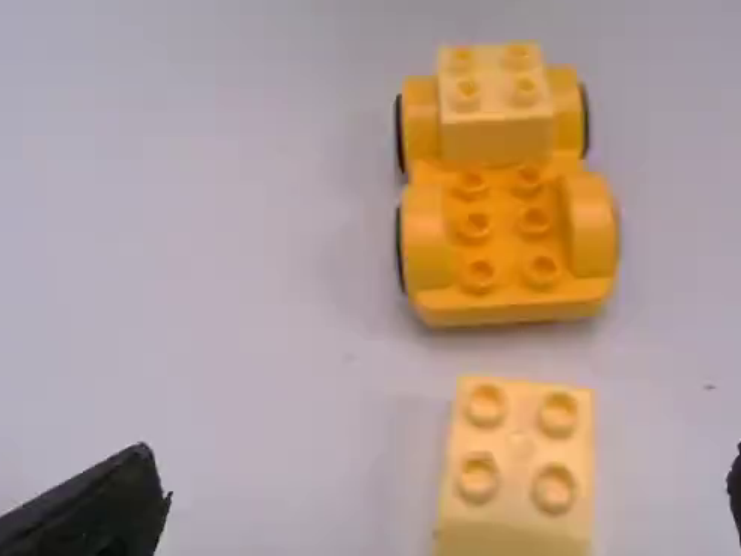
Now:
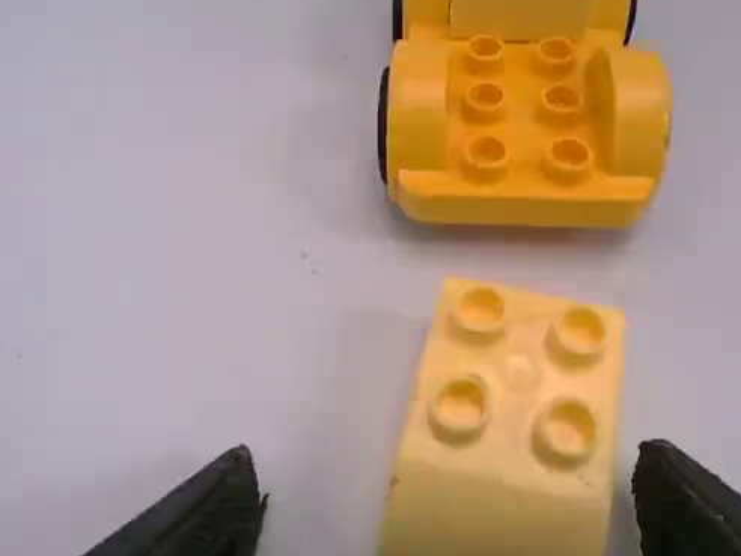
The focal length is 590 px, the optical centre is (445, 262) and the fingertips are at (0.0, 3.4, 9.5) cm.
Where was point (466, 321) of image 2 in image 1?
[475, 411]
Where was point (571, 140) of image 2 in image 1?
[543, 256]
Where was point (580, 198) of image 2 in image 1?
[554, 300]
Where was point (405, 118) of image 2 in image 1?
[416, 251]
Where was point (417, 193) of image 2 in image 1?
[431, 306]
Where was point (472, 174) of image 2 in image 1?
[471, 290]
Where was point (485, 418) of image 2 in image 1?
[496, 483]
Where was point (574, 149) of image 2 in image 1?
[546, 263]
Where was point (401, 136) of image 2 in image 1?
[414, 264]
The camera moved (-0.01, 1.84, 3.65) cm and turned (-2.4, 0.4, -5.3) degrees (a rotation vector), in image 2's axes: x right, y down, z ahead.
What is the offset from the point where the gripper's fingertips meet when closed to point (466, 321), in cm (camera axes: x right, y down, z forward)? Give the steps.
In image 1: (475, 411)
Lens distortion: small
With the camera's turn undone = (475, 411) rotated by (2.4, -0.4, 5.3) degrees = (458, 387)
Parallax in y = 387 - 321 = 66 px
Pixels from centre = 387 - 262 = 125 px
Depth = (focal length * move down - pixels from centre * move ahead) / parallax = (590 * 1.84 - 125 * 3.65) / 66 = (1085.6 - 456.25) / 66 = 629.35 / 66 = 9.5 cm
Right of the camera = (x - centre x) * depth / focal length = (466 - 445) * 9.5 / 590 = 0.3 cm
Down from the camera = (y - centre y) * depth / focal length = (321 - 262) * 9.5 / 590 = 0.9 cm
From the fingertips = (right, down, depth) - fingertips = (0.3, 0.9, 9.5) - (0.0, 3.4, 9.5) = (0.3, -2.5, 0.0) cm
Between the fingers? no
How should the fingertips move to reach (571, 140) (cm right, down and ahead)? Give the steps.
In image 1: (543, 256)
Lens distortion: small
With the camera's turn undone = (543, 256) rotated by (2.4, -0.4, 5.3) degrees = (540, 240)
Parallax in y = 240 - 140 = 100 px
Pixels from centre = 240 - 262 = -22 px
Depth = (focal length * move down - pixels from centre * move ahead) / parallax = (590 * 1.84 - (-22) * 3.65) / 100 = (1085.6 - (-80.3)) / 100 = 1165.9 / 100 = 11.7 cm
Right of the camera = (x - centre x) * depth / focal length = (571 - 445) * 11.7 / 590 = 2.5 cm
Down from the camera = (y - centre y) * depth / focal length = (140 - 262) * 11.7 / 590 = -2.4 cm
From the fingertips = (right, down, depth) - fingertips = (2.5, -2.4, 11.7) - (0.0, 3.4, 9.5) = (2.5, -5.8, 2.2) cm
Between the fingers? no
